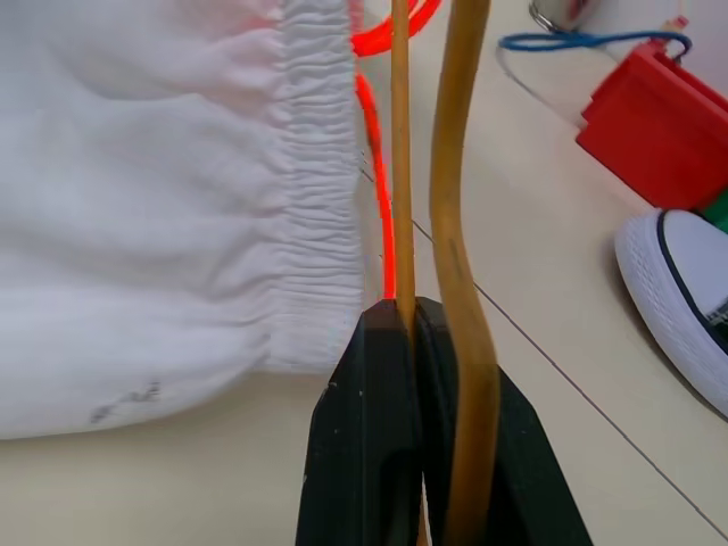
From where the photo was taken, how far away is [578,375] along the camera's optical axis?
22.5 cm

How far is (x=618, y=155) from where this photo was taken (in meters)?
0.34

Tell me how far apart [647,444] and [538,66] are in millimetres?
338

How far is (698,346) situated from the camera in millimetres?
233

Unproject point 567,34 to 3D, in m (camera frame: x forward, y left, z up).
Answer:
(0.463, -0.216, 0.249)

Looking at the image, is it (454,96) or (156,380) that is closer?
(454,96)

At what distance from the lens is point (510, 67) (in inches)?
15.42

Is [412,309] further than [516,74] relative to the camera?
No

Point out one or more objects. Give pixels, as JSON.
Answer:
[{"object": "thin yellow-orange wire hanger", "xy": [402, 171]}, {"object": "gathered waistband", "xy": [314, 171]}]

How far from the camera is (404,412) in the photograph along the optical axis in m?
0.06

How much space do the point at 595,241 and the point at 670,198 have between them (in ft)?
0.32

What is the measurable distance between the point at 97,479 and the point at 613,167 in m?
0.38

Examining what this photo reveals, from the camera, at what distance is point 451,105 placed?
2.19 inches

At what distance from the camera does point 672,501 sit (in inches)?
8.06

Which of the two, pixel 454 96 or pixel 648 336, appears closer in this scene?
pixel 454 96

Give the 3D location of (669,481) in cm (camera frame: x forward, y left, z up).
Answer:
(21.2, -14.8, -9.9)

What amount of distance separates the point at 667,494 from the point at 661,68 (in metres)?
0.26

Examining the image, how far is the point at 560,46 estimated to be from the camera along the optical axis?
0.45 metres
